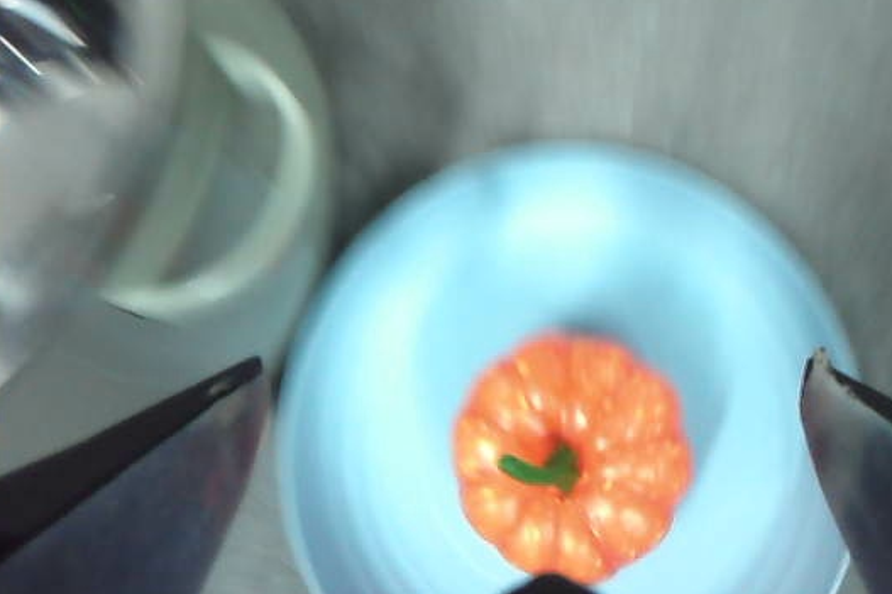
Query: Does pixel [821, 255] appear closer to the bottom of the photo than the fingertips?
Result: No.
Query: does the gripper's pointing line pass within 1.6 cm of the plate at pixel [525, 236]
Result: No.
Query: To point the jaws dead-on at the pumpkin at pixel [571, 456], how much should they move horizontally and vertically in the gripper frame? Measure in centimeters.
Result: 1.0 cm to the right, 7.3 cm down.
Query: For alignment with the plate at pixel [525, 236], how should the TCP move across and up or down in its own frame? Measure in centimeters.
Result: 0.5 cm to the left, 4.1 cm down.
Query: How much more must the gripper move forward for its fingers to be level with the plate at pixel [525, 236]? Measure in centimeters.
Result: 17.0 cm.
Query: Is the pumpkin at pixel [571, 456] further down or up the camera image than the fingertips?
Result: Down.
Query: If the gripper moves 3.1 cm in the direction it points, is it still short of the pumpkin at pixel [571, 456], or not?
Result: Yes.
